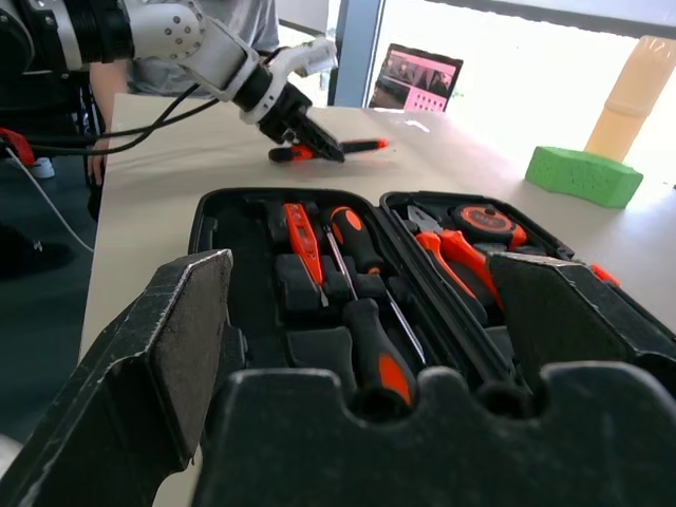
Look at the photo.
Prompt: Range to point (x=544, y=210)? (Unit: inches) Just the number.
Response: 18.9

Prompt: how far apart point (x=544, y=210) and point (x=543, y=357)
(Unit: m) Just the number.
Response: 0.457

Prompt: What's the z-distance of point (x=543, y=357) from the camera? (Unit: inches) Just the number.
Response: 3.0

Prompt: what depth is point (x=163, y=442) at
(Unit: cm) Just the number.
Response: 6.4

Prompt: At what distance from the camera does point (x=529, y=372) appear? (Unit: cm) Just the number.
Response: 8.2

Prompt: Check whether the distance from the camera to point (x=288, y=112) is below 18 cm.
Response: no

